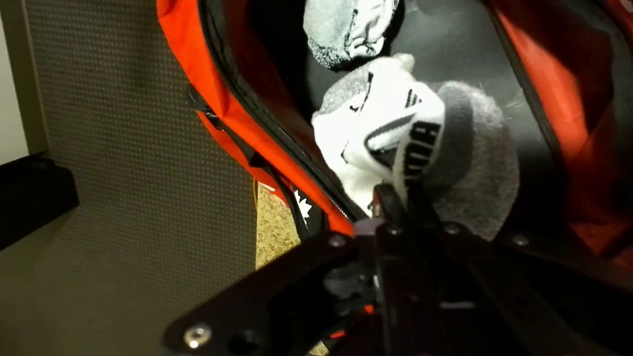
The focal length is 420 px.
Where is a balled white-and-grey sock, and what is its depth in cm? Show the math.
Pixel: (351, 17)
Endpoints: (303, 16), (391, 22)
Size in the image = √((391 - 303)² + (22 - 16)²) = 88 px
Actual size ≈ 8.5 cm
Distance from the camera = focal length × actual size / size in the image = 420 × 8.5 / 88 = 40.6 cm
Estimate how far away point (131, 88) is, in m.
1.648
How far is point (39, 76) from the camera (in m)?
1.744
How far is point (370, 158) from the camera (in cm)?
17.3
